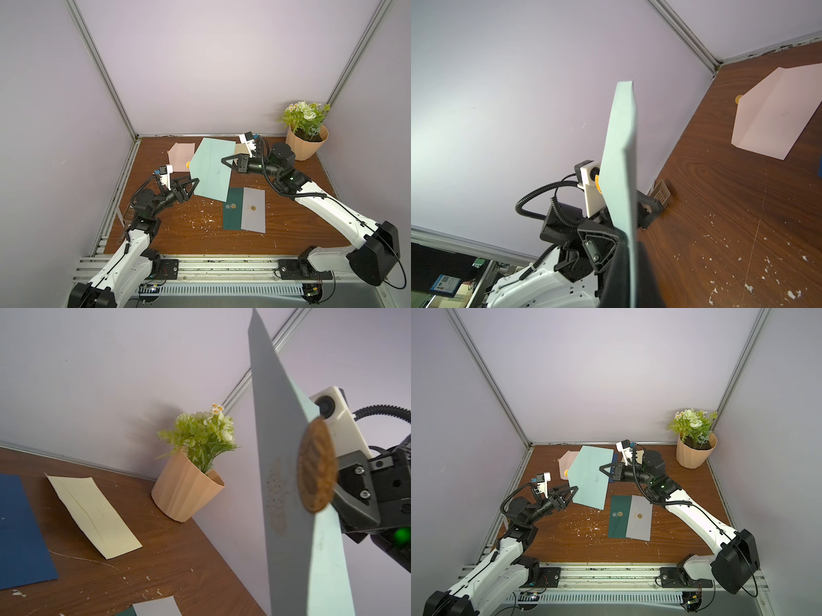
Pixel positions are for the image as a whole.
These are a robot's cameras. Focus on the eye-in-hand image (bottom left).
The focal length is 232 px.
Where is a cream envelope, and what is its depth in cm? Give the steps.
Position in the image: (95, 511)
Endpoints: (66, 476), (123, 553)
Apparent size = sqrt((123 - 66)^2 + (553 - 476)^2) = 96 px
Actual size ≈ 20.9 cm
Distance = focal length * actual size / apparent size = 232 * 20.9 / 96 = 50.5 cm
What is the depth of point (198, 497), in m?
0.706
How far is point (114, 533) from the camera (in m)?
0.493
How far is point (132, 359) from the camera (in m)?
0.537
